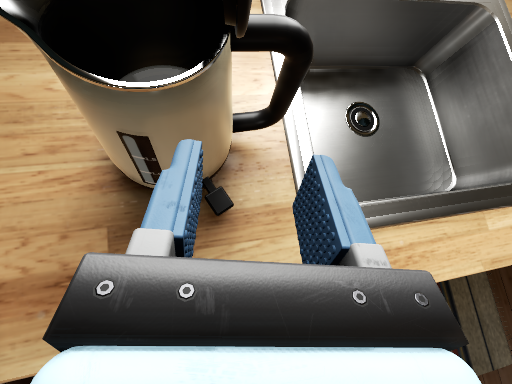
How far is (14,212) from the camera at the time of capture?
290 millimetres

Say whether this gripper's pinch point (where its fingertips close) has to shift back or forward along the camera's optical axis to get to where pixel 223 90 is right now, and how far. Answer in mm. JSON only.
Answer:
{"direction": "forward", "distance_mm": 69}

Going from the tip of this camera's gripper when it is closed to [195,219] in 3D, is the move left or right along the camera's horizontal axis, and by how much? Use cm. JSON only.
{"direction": "left", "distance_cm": 2.4}

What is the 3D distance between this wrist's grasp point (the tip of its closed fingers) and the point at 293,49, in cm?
12.1

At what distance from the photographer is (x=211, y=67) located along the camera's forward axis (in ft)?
0.538

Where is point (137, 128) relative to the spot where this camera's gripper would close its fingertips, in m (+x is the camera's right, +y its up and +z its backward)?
(-0.083, 0.038, -0.052)

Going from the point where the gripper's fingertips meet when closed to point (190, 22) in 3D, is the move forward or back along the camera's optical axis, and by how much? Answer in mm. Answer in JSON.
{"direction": "forward", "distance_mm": 109}

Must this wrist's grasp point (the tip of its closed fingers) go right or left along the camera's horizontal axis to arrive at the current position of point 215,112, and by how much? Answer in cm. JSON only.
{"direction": "left", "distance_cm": 3.2}

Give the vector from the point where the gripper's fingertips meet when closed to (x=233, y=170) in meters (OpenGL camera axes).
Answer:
(-0.029, 0.022, -0.219)

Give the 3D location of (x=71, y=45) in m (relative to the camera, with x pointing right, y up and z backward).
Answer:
(-0.149, 0.118, -0.207)

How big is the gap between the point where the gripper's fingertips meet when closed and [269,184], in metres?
0.226

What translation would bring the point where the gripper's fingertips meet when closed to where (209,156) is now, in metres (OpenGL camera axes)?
(-0.047, 0.030, -0.139)

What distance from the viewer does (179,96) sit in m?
0.163

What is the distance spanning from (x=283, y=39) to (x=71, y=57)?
175 mm

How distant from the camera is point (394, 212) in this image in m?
0.383

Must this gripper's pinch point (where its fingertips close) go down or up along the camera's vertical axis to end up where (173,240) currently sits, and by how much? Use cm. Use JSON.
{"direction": "down", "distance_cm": 2.2}

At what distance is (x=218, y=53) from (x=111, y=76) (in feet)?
0.625

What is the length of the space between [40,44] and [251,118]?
0.677 feet

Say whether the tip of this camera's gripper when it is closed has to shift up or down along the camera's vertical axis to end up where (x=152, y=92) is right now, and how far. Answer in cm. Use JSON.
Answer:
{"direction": "up", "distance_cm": 5.1}

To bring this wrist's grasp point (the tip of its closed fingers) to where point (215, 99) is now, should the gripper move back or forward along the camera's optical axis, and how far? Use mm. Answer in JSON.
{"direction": "forward", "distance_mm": 64}
